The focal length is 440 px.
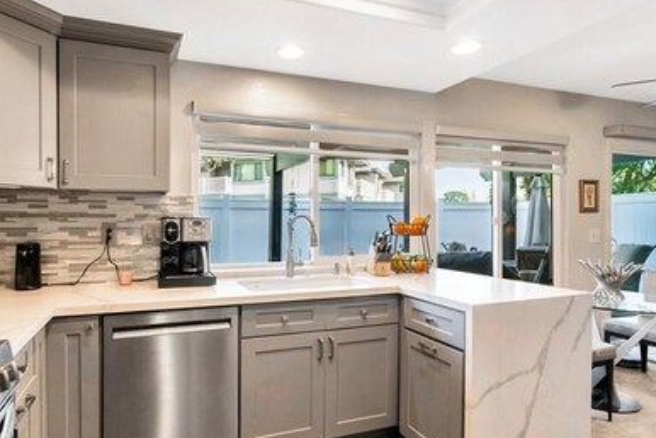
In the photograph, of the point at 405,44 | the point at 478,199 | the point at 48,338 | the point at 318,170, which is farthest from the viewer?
the point at 478,199

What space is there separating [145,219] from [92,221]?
0.29 meters

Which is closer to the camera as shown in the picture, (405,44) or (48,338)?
(48,338)

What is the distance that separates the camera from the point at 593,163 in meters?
4.29

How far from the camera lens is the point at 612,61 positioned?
3.50 m

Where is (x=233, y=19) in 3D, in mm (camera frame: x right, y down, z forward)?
(-478, -984, 2168)

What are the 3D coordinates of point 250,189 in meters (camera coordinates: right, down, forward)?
(-0.55, -0.20, 3.00)

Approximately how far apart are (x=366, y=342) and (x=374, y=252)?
85cm

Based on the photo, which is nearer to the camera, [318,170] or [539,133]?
[318,170]

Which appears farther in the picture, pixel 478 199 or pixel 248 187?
pixel 478 199

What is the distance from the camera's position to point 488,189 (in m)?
4.00

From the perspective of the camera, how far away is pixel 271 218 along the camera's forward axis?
306cm

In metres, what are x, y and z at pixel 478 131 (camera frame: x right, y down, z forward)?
(1.20, -0.70, 3.72)

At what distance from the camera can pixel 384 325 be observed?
2.41 meters

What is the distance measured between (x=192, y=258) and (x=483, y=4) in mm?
1950

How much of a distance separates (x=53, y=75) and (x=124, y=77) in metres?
0.33

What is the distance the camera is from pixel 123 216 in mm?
2531

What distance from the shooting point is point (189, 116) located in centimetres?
271

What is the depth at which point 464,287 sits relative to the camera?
93.3 inches

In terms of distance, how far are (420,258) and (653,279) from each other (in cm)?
214

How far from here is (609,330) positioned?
3624mm

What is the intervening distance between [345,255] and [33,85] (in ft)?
7.19

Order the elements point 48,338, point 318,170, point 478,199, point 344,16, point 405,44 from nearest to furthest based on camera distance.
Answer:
point 48,338 < point 344,16 < point 405,44 < point 318,170 < point 478,199
